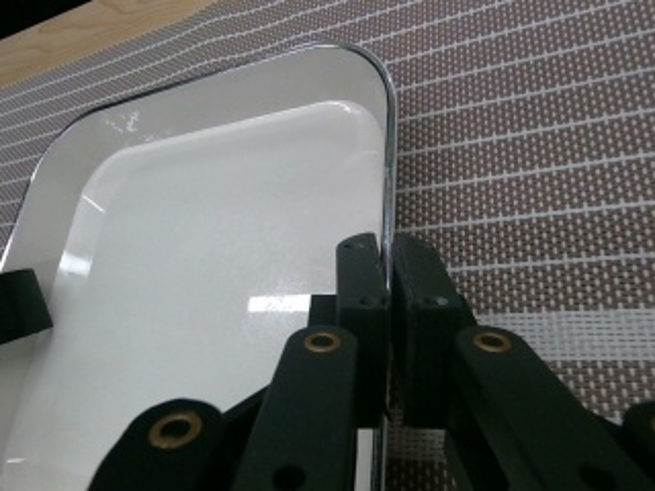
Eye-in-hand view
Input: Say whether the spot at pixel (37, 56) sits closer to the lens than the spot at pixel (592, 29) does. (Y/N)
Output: N
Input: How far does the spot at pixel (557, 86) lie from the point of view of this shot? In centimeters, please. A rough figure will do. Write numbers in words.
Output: twelve centimetres
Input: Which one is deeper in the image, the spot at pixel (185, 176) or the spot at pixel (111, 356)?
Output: the spot at pixel (185, 176)
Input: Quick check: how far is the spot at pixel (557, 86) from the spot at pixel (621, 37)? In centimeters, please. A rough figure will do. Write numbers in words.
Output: two centimetres
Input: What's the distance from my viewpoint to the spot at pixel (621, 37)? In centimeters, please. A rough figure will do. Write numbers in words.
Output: twelve centimetres
